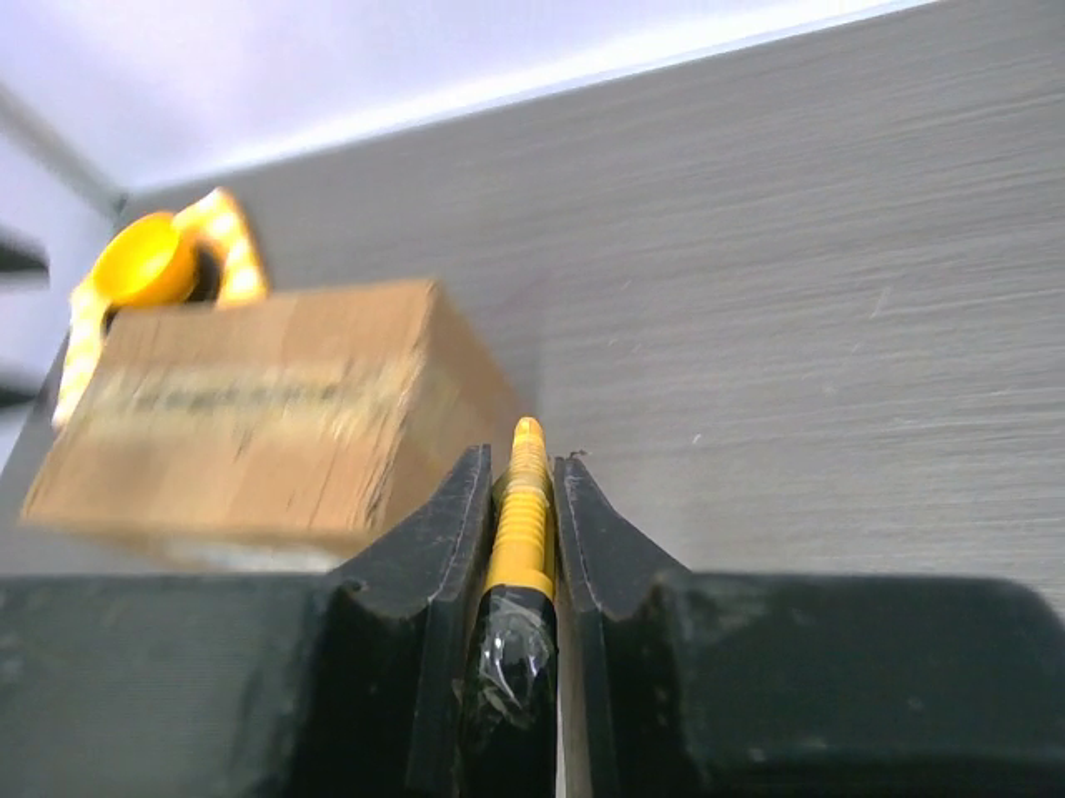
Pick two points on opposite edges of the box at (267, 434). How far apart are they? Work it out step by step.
True size ~ 30.4 cm
Edges: (47, 458), (519, 408)
Size in the image = sqrt((519 - 47)**2 + (458 - 408)**2) = 475 px
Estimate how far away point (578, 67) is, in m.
0.69
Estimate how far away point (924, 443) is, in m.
0.41
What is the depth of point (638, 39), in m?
0.66
